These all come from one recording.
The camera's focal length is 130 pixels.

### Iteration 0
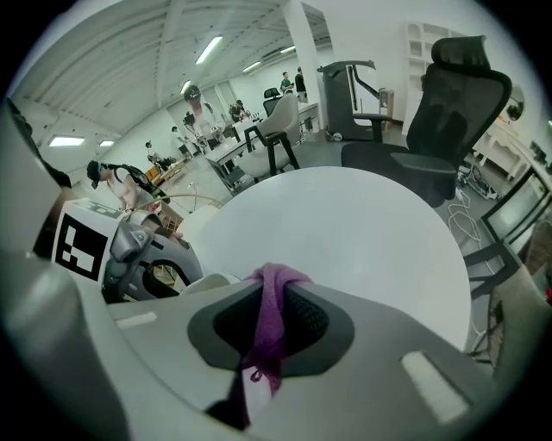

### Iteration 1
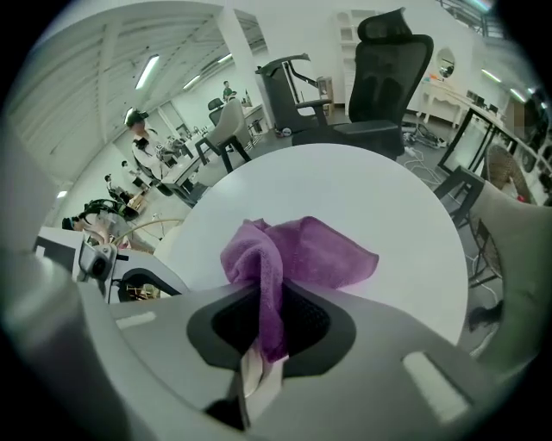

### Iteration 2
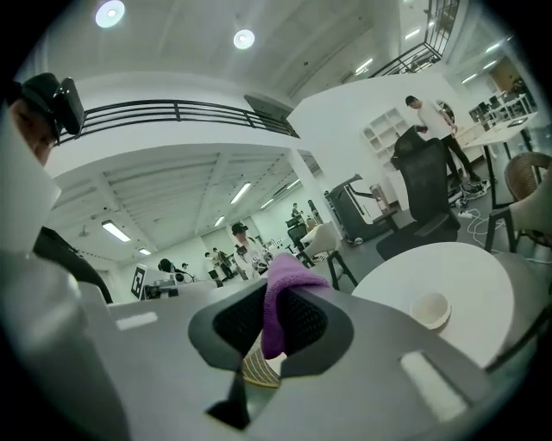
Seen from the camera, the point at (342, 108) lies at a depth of 2.41 m.
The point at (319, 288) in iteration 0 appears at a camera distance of 0.08 m.
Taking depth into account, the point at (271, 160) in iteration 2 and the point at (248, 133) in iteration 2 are 1.46 m apart.
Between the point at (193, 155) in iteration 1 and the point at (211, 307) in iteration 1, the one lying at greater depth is the point at (193, 155) in iteration 1.
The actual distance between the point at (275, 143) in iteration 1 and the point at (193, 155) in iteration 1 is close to 1.18 m.
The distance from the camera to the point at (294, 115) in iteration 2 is 3.30 m.
